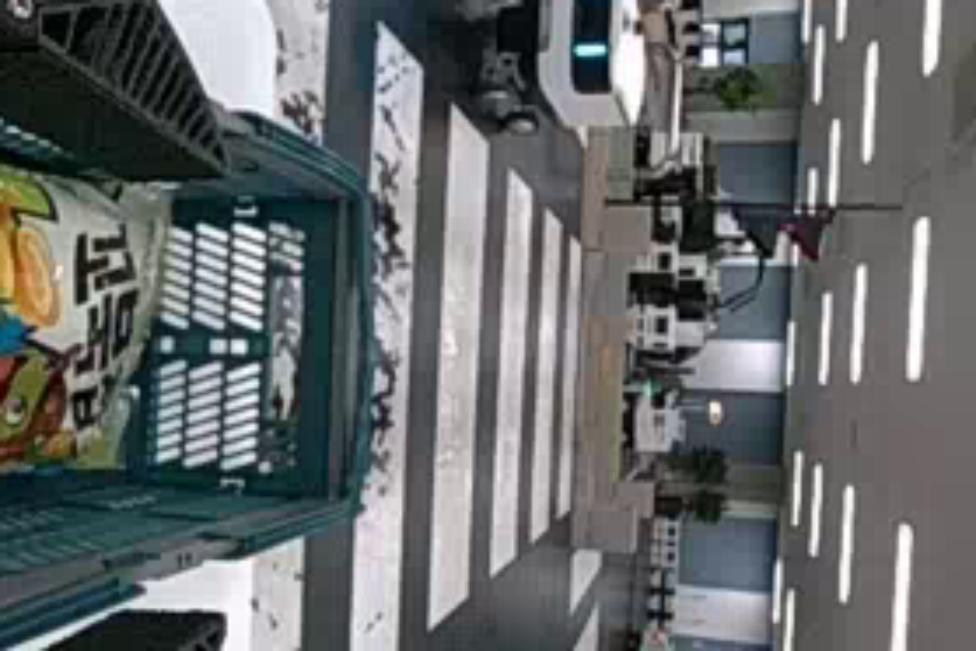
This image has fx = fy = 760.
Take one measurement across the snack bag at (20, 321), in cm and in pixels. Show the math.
Actual span ≈ 14.4 cm
Opposite edges: (20, 173), (20, 470)
Span in the image = 470 − 173 = 297 px
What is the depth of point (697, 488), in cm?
1328.2
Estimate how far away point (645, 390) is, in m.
8.946
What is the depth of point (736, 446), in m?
13.135
